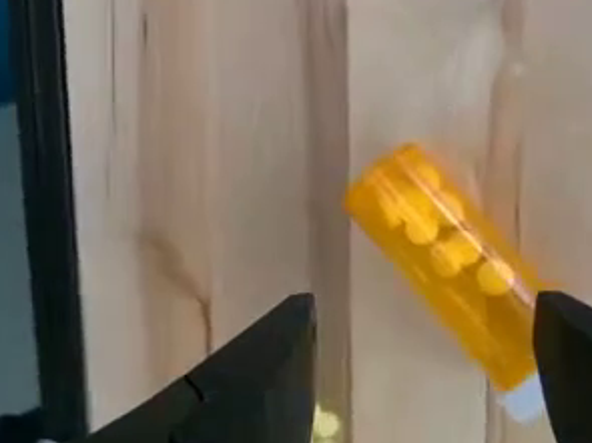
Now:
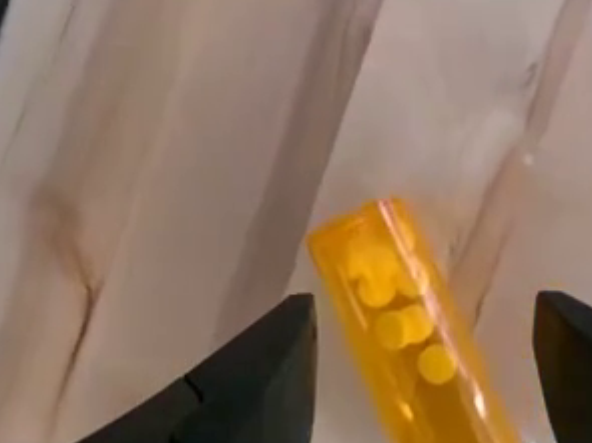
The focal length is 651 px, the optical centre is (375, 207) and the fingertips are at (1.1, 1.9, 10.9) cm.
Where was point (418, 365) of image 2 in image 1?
[478, 281]
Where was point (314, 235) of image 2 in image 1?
[349, 200]
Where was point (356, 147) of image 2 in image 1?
[366, 116]
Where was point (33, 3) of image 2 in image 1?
[84, 90]
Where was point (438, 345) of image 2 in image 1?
[490, 262]
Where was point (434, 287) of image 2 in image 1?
[468, 214]
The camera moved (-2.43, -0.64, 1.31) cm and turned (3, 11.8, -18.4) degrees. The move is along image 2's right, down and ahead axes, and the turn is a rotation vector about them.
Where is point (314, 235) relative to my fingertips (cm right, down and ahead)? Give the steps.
Match in image 1: (349, 200)
Lens distortion: small
Corrected for the turn = (349, 200) rotated by (-3, -11.8, 18.4) degrees = (212, 204)
Parallax in x = 212 - 314 = -102 px
Pixels from centre = 212 - 375 = -163 px
Depth = (focal length × move right - pixels from centre × move ahead) / parallax = (651 × (-2.43) - (-163) × 1.31) / (-102) = (-1581.93 - (-213.53)) / (-102) = -1368.4 / (-102) = 13.4 cm
Right of the camera = (x - centre x) × depth / focal length = (314 - 375) × 13.4 / 651 = -1.3 cm
Down from the camera = (y - centre y) × depth / focal length = (235 - 207) × 13.4 / 651 = 0.6 cm
Offset = (right, down, depth) - fingertips = (-1.3, 0.6, 13.4) - (1.1, 1.9, 10.9) = (-2.4, -1.3, 2.5) cm
Between the fingers? no
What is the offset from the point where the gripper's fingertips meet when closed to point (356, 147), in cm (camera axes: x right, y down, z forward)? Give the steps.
Match in image 1: (366, 116)
Lens distortion: small
Corrected for the turn = (366, 116) rotated by (-3, -11.8, 18.4) degrees = (257, 129)
Parallax in x = 257 - 356 = -99 px
Pixels from centre = 257 - 375 = -118 px
Depth = (focal length × move right - pixels from centre × move ahead) / parallax = (651 × (-2.43) - (-118) × 1.31) / (-99) = (-1581.93 - (-154.58)) / (-99) = -1427.35 / (-99) = 14.4 cm
Right of the camera = (x - centre x) × depth / focal length = (356 - 375) × 14.4 / 651 = -0.4 cm
Down from the camera = (y - centre y) × depth / focal length = (147 - 207) × 14.4 / 651 = -1.3 cm
Offset = (right, down, depth) - fingertips = (-0.4, -1.3, 14.4) - (1.1, 1.9, 10.9) = (-1.5, -3.2, 3.5) cm
Between the fingers? no
